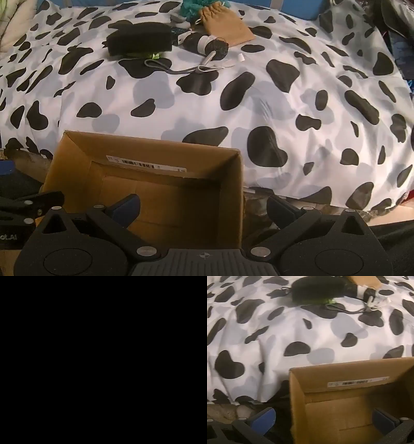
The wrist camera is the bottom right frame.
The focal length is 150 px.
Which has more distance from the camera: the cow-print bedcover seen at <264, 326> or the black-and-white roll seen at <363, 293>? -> The black-and-white roll is further away.
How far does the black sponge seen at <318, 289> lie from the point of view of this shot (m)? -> It's 0.319m away.
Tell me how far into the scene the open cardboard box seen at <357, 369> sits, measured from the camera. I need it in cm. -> Roughly 25.1cm from the viewpoint.
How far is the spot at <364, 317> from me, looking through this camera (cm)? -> Its depth is about 32.7cm.
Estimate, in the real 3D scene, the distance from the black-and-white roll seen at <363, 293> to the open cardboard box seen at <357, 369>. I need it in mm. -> 231mm or so.
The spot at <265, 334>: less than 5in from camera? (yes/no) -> No.
